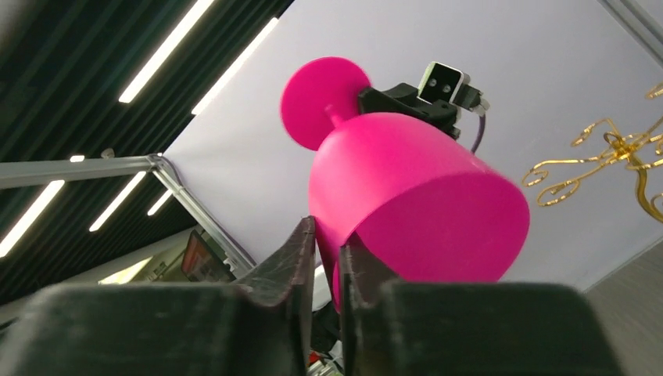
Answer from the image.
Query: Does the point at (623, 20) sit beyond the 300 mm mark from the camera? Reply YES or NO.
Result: YES
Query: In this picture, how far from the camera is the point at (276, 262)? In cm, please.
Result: Approx. 9.4 cm
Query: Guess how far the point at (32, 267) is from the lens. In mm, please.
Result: Approx. 3060 mm
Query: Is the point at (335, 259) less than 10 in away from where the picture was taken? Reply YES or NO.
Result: YES
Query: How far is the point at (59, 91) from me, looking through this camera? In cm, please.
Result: Approx. 187.7 cm
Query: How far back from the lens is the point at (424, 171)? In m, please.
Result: Approx. 0.118 m
